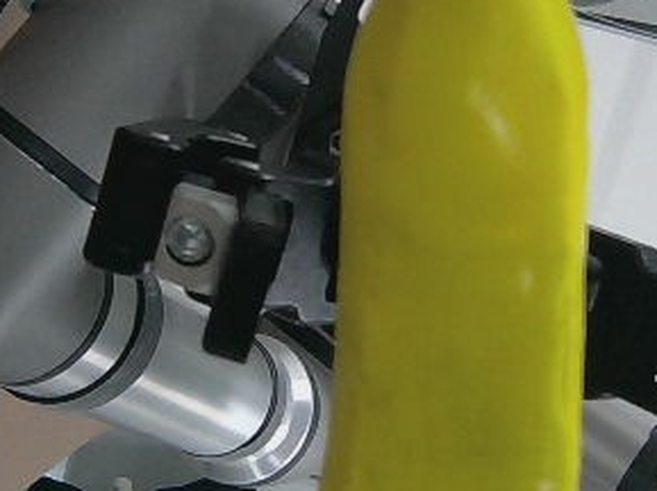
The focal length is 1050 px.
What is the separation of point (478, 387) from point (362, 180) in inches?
0.93

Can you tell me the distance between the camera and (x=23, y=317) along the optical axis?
369mm

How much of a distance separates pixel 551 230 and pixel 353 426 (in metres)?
0.028

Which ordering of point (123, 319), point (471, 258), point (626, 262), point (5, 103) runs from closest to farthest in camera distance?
point (471, 258)
point (626, 262)
point (5, 103)
point (123, 319)

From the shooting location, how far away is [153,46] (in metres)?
0.371

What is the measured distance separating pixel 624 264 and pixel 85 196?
22.8 cm

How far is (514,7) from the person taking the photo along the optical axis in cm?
10.4

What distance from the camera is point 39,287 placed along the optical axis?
1.205 ft

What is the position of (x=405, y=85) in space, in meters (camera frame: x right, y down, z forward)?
(0.008, -0.016, 0.106)

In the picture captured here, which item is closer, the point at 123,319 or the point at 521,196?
the point at 521,196

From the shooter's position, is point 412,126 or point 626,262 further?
point 626,262

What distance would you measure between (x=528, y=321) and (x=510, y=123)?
20 mm

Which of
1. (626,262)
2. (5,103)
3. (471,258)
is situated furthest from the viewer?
(5,103)

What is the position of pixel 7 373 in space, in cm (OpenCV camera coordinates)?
(-11.4, 4.6, 38.1)

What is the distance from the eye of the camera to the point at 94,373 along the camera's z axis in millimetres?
401

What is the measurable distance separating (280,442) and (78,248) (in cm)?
15.7

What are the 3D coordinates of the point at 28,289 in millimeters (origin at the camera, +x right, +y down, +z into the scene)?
(-103, 15, 365)

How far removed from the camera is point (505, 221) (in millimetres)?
104

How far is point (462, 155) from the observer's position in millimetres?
104

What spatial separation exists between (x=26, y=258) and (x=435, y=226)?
0.282 m

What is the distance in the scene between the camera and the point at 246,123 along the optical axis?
1.242 feet

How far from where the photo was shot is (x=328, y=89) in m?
0.315
